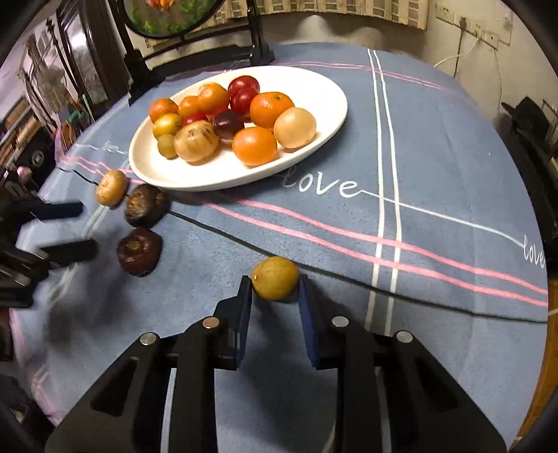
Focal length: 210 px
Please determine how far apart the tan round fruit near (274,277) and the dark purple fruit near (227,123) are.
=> about 0.142m
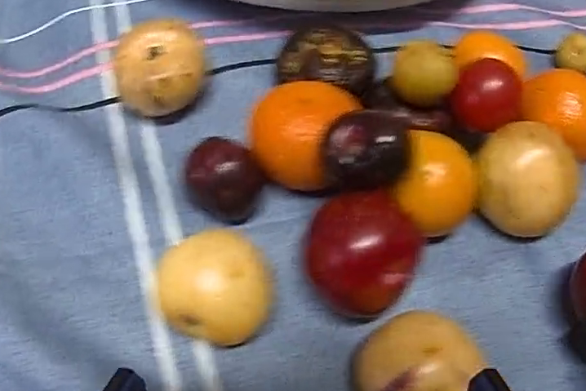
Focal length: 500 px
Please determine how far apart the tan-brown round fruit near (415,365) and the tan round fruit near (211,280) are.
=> about 0.066m
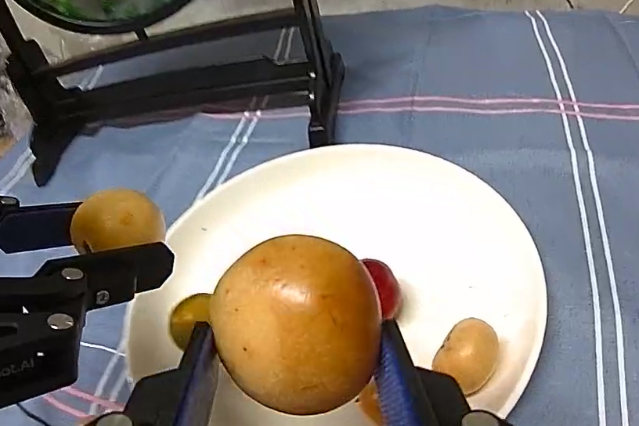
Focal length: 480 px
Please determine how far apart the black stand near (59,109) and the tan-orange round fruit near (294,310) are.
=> about 0.542m
